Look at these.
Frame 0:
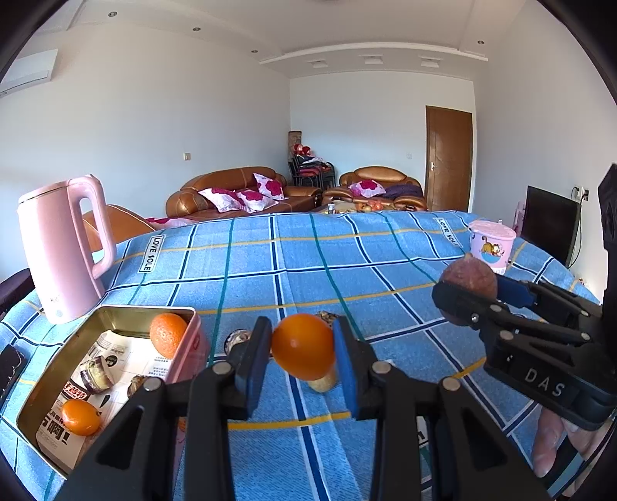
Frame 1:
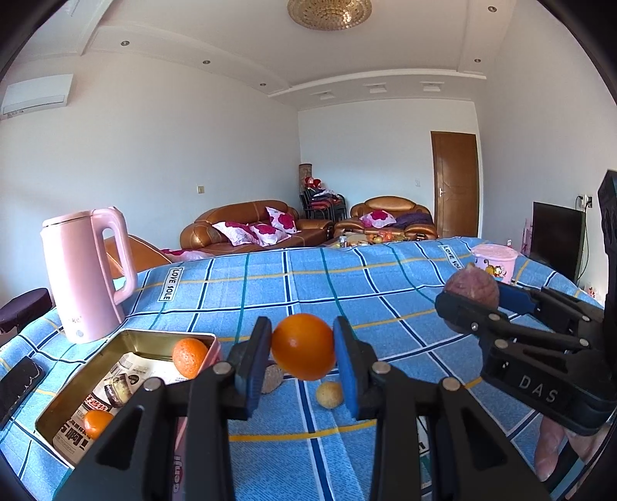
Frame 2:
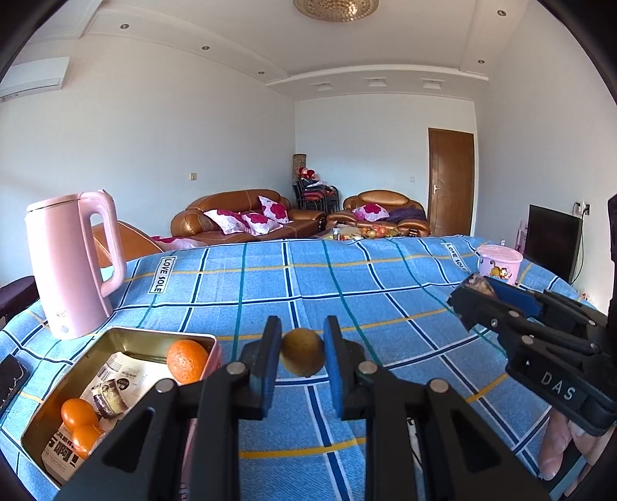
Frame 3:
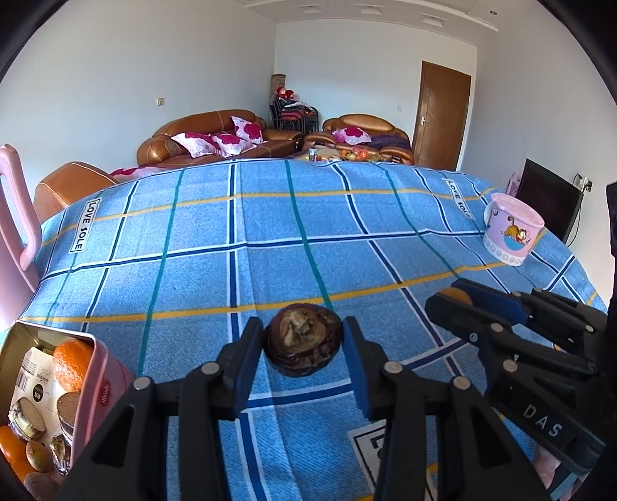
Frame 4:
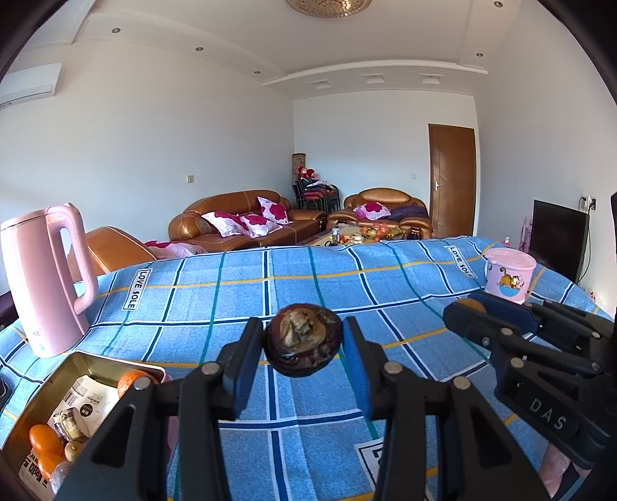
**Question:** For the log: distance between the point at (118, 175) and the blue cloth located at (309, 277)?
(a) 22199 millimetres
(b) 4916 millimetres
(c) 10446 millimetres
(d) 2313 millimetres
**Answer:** d

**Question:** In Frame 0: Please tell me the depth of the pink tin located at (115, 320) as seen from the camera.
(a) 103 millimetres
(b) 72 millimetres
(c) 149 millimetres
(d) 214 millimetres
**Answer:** d

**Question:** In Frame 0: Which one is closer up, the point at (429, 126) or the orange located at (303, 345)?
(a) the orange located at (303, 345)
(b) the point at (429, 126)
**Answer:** a

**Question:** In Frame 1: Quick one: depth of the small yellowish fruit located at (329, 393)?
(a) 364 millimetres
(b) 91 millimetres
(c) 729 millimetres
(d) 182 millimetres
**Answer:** d

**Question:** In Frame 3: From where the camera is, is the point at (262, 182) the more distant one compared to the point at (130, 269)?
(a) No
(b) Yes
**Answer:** b

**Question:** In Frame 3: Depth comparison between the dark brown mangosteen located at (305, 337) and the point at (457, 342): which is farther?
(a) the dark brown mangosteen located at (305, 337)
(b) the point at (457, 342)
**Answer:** b

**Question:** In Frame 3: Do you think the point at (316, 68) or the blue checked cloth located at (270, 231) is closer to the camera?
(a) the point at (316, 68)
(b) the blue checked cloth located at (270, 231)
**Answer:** b

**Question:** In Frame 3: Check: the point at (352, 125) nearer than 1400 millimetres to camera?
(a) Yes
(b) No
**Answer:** b

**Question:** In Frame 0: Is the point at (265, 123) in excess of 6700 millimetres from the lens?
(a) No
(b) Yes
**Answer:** a

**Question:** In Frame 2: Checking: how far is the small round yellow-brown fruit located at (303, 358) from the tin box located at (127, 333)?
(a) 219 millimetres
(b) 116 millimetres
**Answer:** a

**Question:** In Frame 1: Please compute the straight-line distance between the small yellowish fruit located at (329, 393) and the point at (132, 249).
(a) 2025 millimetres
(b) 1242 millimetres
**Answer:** b

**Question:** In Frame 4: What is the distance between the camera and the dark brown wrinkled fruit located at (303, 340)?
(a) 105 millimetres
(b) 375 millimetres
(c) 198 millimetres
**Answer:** a

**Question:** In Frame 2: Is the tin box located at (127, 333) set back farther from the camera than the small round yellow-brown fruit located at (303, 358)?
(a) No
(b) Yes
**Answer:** b

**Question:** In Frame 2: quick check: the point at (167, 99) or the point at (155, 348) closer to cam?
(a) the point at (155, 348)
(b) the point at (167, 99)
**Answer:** a

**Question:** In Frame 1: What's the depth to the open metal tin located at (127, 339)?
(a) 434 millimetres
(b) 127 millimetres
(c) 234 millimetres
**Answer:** c

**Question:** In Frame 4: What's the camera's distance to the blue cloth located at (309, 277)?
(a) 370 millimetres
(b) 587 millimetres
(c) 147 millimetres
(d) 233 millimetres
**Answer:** a

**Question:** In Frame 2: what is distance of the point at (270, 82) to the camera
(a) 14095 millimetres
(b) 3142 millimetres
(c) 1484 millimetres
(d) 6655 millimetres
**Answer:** b

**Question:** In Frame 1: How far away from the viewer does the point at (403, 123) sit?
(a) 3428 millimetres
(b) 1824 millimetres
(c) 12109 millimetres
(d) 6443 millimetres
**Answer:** a

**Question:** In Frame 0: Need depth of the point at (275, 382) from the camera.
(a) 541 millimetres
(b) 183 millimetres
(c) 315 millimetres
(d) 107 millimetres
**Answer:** b

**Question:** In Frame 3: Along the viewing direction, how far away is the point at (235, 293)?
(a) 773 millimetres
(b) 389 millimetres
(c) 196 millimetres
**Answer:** c

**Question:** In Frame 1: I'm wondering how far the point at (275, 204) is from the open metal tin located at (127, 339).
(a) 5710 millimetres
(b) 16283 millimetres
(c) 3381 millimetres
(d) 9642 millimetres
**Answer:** c

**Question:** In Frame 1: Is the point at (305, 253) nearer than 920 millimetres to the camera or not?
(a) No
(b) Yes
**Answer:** b

